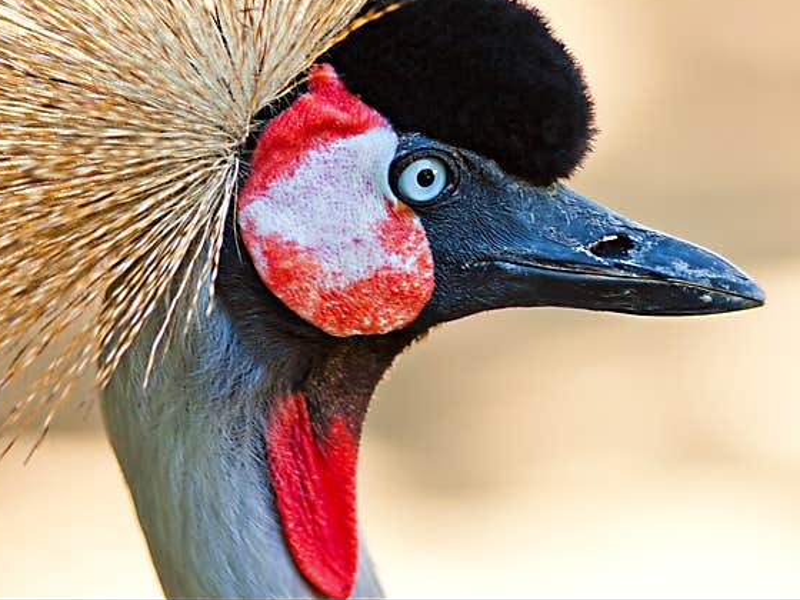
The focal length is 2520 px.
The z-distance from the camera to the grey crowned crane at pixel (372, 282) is 60.0 cm.
